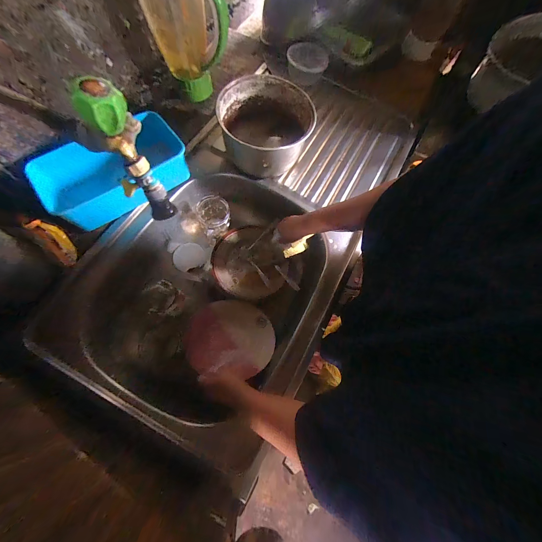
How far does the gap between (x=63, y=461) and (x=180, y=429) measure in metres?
0.178

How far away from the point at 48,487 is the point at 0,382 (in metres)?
0.162

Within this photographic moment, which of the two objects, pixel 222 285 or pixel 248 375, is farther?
pixel 222 285

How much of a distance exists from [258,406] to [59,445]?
0.798 feet

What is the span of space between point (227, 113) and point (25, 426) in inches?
24.91

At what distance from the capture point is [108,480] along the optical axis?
0.271 metres

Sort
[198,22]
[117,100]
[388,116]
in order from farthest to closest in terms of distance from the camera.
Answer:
[388,116] → [198,22] → [117,100]

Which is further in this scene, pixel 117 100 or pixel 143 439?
pixel 143 439

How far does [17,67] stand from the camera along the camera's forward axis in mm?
402

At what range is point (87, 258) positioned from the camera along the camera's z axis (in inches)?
18.86

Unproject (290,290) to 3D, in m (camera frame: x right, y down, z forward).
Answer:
(0.052, 0.053, 0.625)

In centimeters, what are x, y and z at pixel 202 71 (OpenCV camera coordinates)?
(-17.4, -50.9, 59.7)

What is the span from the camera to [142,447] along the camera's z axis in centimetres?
40.0

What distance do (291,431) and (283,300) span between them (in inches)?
12.94

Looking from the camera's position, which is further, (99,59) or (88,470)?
(99,59)

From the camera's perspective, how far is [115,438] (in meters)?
0.389

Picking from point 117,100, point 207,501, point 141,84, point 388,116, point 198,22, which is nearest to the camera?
point 117,100

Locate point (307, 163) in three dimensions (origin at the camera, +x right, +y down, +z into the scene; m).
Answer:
(0.095, -0.281, 0.614)

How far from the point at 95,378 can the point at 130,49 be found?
2.345ft

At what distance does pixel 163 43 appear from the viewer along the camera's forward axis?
0.525 meters

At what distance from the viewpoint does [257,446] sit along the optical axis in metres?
0.397

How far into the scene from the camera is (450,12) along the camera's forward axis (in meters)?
0.707

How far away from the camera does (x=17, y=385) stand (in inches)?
12.25
